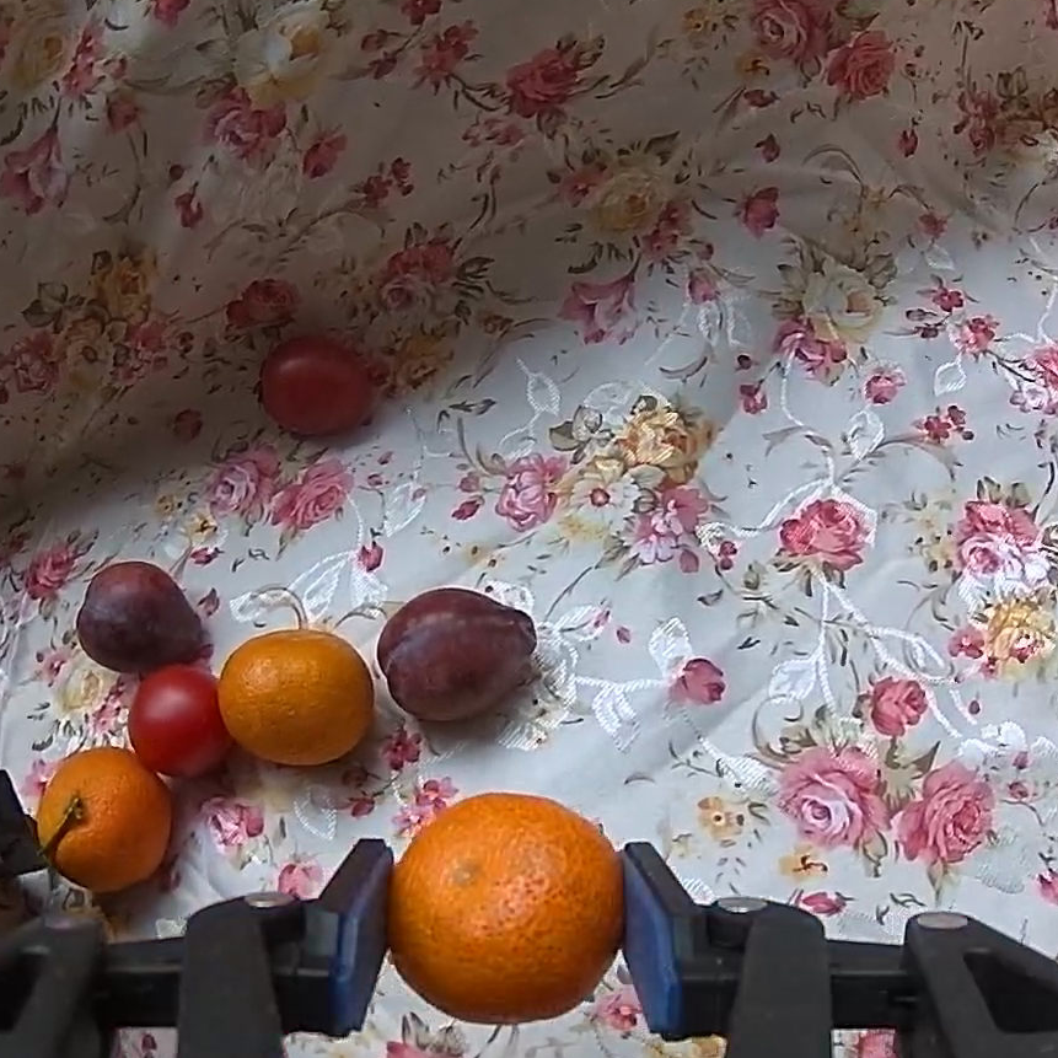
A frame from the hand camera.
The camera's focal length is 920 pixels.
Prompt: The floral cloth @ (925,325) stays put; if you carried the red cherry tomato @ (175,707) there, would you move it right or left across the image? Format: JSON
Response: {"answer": "right"}

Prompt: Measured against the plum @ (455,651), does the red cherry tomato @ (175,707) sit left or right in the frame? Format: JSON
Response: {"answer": "left"}

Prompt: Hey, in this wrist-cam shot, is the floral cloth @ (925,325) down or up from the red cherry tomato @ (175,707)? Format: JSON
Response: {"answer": "up"}

